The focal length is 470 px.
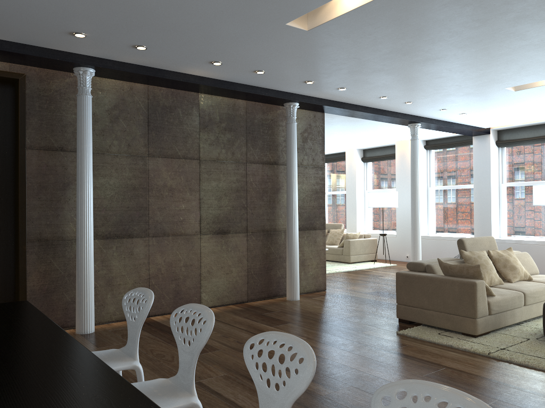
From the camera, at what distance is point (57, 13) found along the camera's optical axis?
13.0 ft

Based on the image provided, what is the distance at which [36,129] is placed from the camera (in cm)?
513

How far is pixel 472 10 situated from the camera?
3.99 m

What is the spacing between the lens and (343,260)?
11419mm

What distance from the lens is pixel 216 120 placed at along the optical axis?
6.48 meters

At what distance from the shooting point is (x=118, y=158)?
5.66 meters

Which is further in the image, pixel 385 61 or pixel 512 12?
pixel 385 61

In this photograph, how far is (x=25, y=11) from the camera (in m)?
3.92

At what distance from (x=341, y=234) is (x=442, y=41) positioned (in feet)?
25.9

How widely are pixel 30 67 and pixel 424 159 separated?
29.8ft

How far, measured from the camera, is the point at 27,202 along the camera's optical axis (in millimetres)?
5061

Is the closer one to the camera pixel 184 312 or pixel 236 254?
pixel 184 312

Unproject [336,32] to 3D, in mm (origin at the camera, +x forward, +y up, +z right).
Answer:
(4441, 1620, 603)

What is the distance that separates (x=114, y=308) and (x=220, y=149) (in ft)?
8.16

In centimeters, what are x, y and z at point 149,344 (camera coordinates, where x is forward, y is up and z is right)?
(468, -139, -122)

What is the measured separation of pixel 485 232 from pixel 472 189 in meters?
1.11

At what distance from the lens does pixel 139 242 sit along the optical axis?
580 centimetres

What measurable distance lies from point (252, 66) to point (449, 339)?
143 inches

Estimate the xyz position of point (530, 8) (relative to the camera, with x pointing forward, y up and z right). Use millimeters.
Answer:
(3956, 1639, 2161)

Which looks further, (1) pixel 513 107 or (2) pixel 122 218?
(1) pixel 513 107

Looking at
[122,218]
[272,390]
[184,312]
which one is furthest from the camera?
[122,218]

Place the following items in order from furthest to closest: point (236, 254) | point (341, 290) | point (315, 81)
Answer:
point (341, 290), point (236, 254), point (315, 81)

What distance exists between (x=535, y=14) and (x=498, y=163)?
21.9 ft
